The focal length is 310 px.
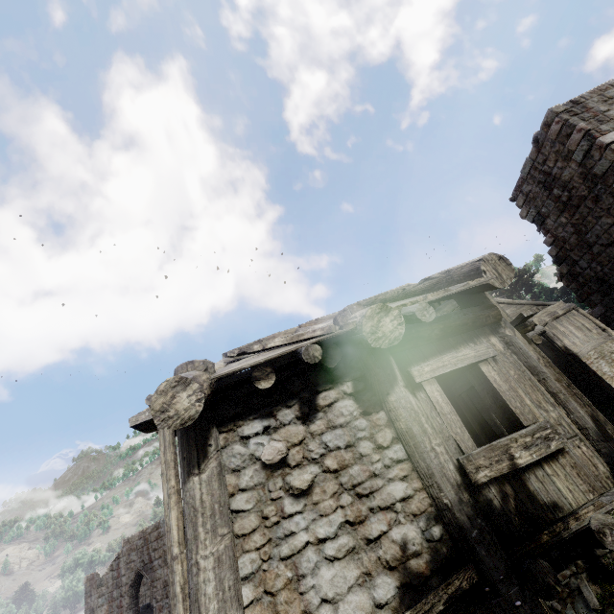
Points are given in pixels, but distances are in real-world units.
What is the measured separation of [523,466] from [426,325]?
2091 millimetres

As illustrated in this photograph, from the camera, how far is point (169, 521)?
7.38 m

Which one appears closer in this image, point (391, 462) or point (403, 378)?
point (391, 462)

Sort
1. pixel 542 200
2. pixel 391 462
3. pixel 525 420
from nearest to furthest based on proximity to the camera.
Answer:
1. pixel 391 462
2. pixel 525 420
3. pixel 542 200

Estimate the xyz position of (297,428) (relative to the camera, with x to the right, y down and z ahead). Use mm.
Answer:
(-116, 1540, 3896)

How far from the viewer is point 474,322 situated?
4.81m

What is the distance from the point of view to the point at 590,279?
41.0 ft

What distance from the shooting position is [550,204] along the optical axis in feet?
41.6

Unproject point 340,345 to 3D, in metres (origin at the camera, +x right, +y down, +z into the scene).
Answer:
(0.49, 0.58, 4.55)

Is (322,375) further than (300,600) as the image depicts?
Yes

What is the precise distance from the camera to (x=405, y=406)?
3873mm

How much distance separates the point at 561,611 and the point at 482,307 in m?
6.94

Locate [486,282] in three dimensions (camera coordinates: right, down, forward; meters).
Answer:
(2.63, -0.36, 4.50)

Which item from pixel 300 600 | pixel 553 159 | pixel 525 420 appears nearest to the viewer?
pixel 300 600

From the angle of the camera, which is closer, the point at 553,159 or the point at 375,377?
the point at 375,377

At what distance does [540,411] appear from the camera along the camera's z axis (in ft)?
13.4

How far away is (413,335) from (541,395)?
1.85m

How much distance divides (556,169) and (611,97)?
245 centimetres

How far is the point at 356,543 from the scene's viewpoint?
3186 millimetres

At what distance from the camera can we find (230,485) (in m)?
3.51

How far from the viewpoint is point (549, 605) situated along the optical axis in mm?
6434

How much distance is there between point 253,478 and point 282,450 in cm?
44

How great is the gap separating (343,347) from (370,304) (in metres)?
4.45
